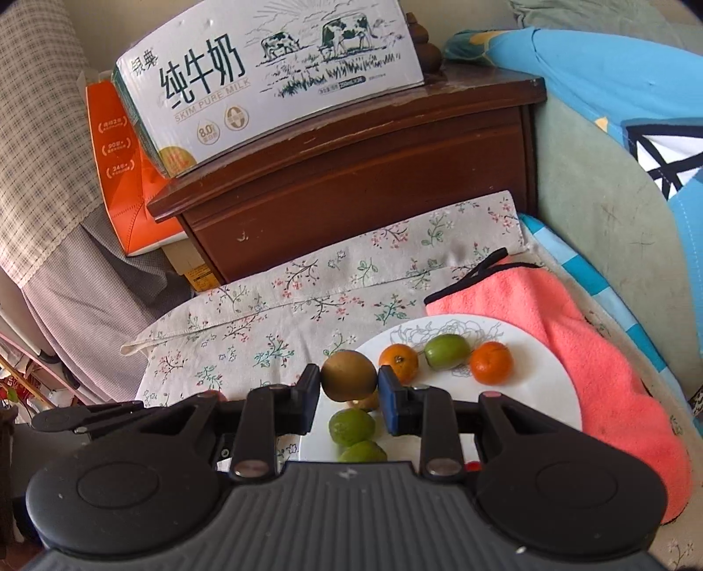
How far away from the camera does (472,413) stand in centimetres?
8.6

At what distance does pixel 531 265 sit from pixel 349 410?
206 mm

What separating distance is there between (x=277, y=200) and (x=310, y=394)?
29.9 centimetres

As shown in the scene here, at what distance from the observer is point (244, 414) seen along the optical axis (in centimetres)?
7.8

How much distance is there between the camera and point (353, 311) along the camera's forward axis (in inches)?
13.57

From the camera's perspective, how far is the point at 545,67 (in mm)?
236

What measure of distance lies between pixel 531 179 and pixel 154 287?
0.658 m

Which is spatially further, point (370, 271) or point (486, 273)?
point (370, 271)

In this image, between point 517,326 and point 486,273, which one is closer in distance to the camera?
point 517,326

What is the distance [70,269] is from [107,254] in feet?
0.278

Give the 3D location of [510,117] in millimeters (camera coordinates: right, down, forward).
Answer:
(187, -204, 300)

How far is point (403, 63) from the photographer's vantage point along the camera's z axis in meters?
0.304

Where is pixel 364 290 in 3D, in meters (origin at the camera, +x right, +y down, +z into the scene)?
(0.020, -0.006, 0.366)

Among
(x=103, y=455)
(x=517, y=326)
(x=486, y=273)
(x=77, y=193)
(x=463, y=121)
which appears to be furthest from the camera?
(x=77, y=193)

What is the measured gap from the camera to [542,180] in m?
0.351

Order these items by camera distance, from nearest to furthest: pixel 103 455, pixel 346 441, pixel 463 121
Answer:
1. pixel 103 455
2. pixel 346 441
3. pixel 463 121

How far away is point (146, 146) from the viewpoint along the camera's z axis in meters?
0.355

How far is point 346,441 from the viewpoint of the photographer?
0.213m

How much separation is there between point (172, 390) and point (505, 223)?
1.460 feet

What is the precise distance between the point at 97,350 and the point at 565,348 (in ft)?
2.453

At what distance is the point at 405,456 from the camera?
0.682 feet

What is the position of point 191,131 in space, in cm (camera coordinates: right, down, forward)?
(-19.3, -20.4, 33.9)

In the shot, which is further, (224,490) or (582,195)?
(582,195)
